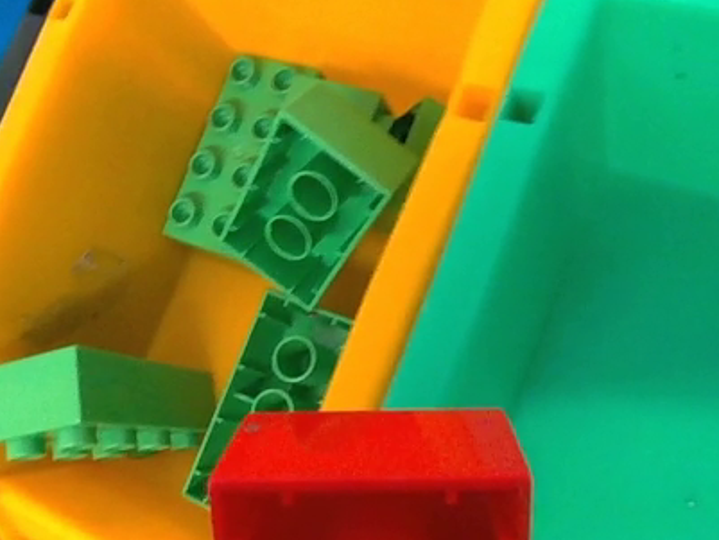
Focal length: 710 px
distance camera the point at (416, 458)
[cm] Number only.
6.9

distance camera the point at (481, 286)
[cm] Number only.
12.5

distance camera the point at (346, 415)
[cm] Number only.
8.2

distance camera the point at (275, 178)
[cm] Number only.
18.6

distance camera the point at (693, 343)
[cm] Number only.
18.0

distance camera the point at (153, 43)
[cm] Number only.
20.2

